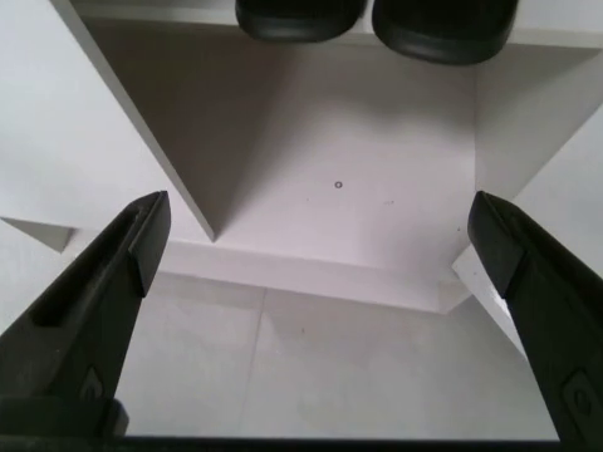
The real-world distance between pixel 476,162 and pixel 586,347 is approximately 354 mm.
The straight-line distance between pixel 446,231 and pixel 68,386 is 356 mm.
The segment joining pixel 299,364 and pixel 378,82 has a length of 324 mm.
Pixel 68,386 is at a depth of 69 mm.
